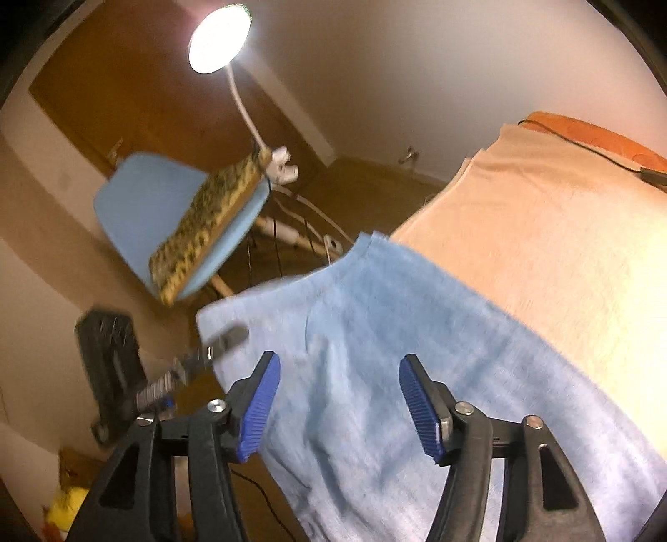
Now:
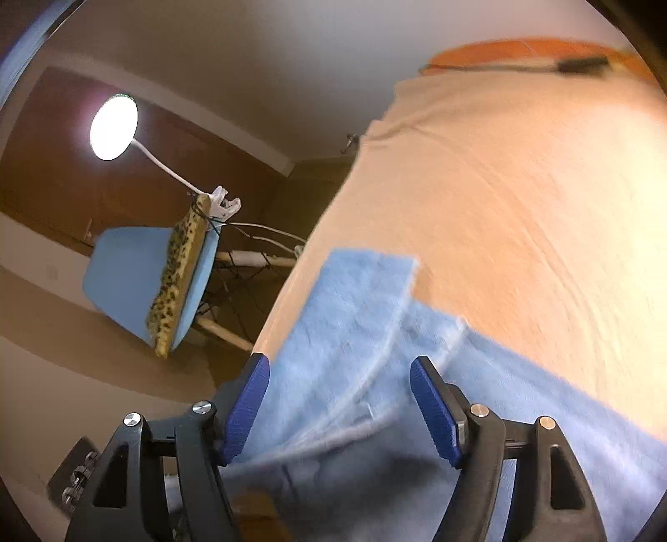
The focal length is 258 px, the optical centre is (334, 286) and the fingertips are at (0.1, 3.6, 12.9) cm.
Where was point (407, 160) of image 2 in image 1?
[512, 197]
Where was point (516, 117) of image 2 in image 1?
[607, 200]
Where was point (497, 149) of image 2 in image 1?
[591, 220]
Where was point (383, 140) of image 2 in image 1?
[488, 171]
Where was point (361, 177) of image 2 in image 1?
[460, 195]
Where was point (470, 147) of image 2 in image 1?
[568, 209]
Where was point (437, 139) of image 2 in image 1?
[539, 190]
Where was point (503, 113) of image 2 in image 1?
[598, 192]
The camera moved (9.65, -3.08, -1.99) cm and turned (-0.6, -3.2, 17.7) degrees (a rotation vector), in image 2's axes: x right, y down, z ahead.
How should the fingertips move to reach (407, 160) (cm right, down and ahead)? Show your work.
In image 1: (512, 197)
Lens distortion: too large to triangulate
Depth by eye ≈ 23.0 cm
Right of the camera ≈ 7.3 cm
Down from the camera ≈ -12.7 cm
Offset = (right, down, depth) − fingertips = (7.3, -12.7, 23.0) − (0.1, 3.6, 12.9) = (7.2, -16.3, 10.1) cm
Would closing now pinch that exact spot? no
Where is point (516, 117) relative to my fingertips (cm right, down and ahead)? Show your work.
In image 1: (607, 200)
Lens distortion: too large to triangulate
Depth by eye ≈ 14.0 cm
Right of the camera ≈ 15.4 cm
Down from the camera ≈ -14.3 cm
Offset = (right, down, depth) − fingertips = (15.4, -14.3, 14.0) − (0.1, 3.6, 12.9) = (15.3, -17.9, 1.1) cm
Would closing now pinch that exact spot? no
